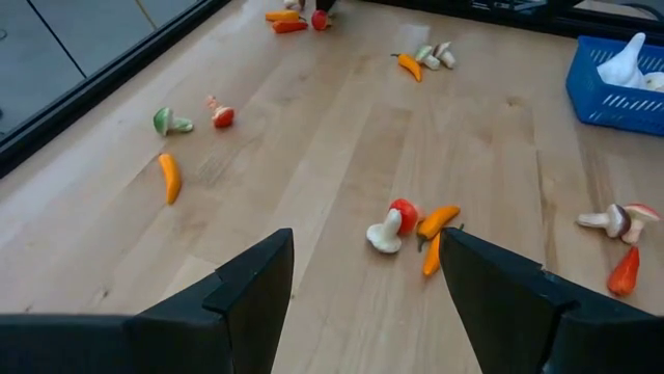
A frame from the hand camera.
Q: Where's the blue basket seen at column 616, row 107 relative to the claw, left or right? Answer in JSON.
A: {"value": "right"}
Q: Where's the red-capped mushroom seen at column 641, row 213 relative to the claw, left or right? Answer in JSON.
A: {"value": "right"}
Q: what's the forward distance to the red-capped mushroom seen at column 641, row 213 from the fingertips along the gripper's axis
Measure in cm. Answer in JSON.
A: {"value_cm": 16.6}
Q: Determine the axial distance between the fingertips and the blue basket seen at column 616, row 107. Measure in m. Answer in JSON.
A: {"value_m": 0.282}
